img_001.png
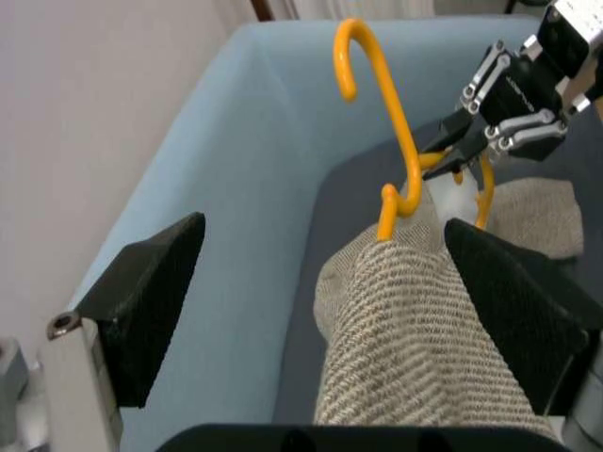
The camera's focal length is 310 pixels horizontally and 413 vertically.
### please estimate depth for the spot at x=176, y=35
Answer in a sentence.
The distance from the camera to the spot at x=176, y=35 comes out to 27.3 in.

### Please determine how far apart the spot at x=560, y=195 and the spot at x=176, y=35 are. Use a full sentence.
A straight line from the spot at x=560, y=195 to the spot at x=176, y=35 would be 30.6 in long.

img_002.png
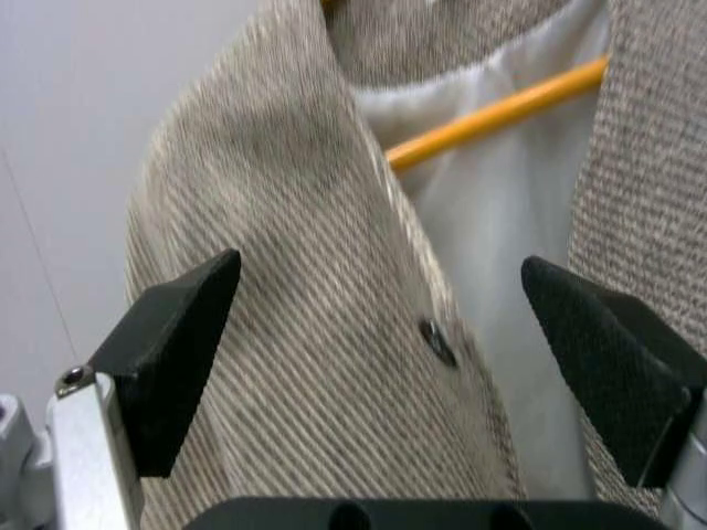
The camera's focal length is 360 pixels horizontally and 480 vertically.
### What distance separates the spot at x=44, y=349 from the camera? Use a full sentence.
The distance between the lens and the spot at x=44, y=349 is 18.5 in.

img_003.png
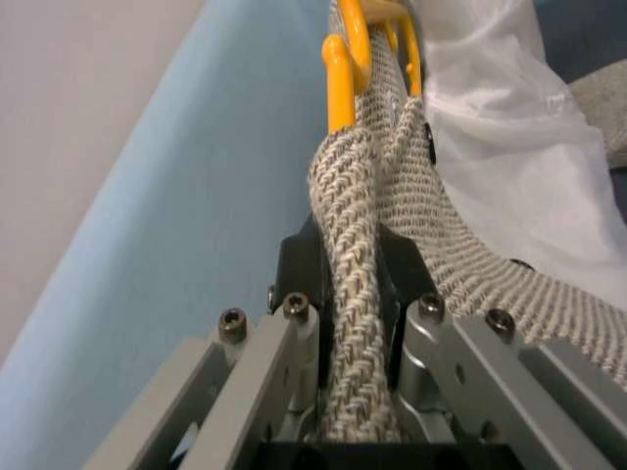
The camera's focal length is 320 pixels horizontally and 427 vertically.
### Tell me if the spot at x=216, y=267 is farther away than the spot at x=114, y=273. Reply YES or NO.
YES

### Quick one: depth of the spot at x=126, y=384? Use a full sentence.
The camera is separated from the spot at x=126, y=384 by 14.8 in.

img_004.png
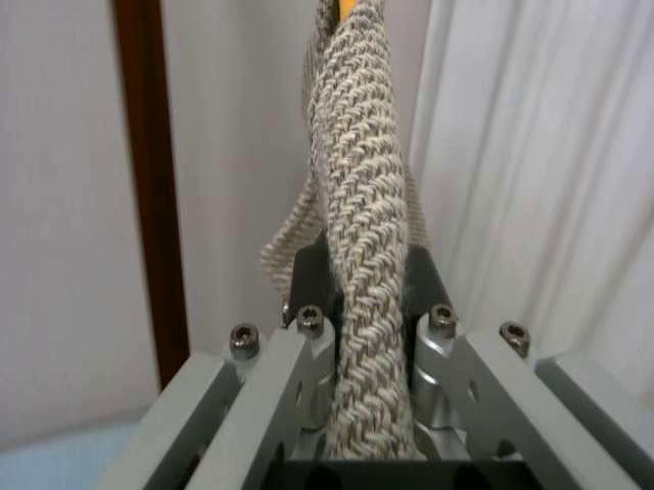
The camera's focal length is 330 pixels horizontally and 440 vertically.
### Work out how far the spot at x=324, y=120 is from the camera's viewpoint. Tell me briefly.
The spot at x=324, y=120 sits 4.9 in from the camera.

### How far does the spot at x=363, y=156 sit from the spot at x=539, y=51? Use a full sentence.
As the crow flies, the spot at x=539, y=51 to the spot at x=363, y=156 is 15.8 in.

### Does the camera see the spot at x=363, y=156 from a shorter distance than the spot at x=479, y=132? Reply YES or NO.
YES

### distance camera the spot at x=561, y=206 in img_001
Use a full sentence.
The spot at x=561, y=206 in img_001 is at a depth of 18.1 in.

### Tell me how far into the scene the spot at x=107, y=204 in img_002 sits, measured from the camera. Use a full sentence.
The camera depth at the spot at x=107, y=204 in img_002 is 20.6 in.

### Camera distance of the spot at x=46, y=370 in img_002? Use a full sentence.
As far as I can tell, the spot at x=46, y=370 in img_002 is 18.5 in from the camera.

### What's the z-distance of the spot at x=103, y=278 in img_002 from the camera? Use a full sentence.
The spot at x=103, y=278 in img_002 sits 20.3 in from the camera.

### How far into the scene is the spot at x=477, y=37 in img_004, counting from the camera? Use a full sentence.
The spot at x=477, y=37 in img_004 is at a depth of 17.3 in.

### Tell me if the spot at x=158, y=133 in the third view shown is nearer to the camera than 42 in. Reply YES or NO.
YES

